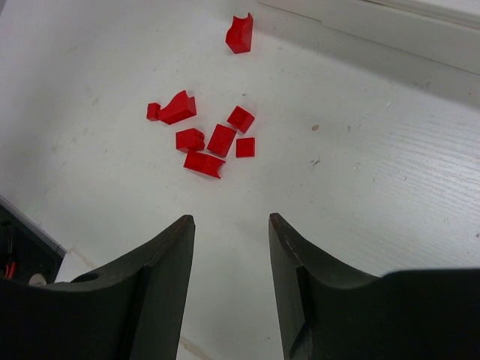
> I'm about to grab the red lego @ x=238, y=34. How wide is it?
2.1 cm
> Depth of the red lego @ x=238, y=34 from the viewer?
24.9 cm
